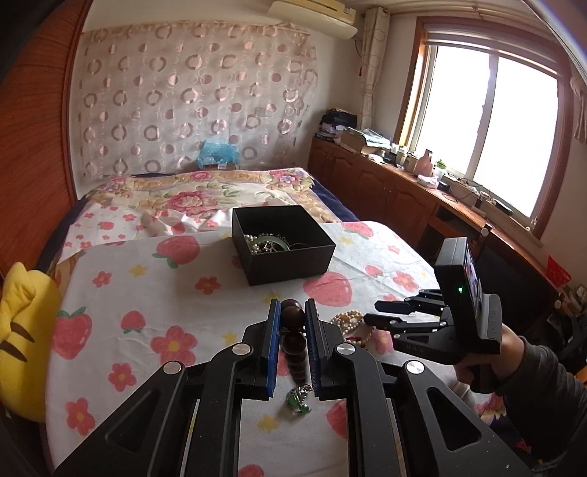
Along the optical axis, the spot at (134, 137) lies beyond the spot at (197, 322) by 1.18 m.
The spot at (134, 137) and the spot at (182, 116) sit about 0.47 m from each other.
As far as I can tell, the spot at (263, 94) is 1.71 m from the camera.
The spot at (295, 193) sits 1.32 m from the camera.
The distance separating the spot at (143, 134) and the spot at (295, 193) is roughly 1.47 m.
Measured point to point, the spot at (263, 94) and the spot at (197, 322) are 2.11 m apart.
Ranking the spot at (182, 116) and the spot at (332, 109) by depth, the farther comes out as the spot at (332, 109).
The spot at (143, 134) appears at a camera distance of 1.45 m.
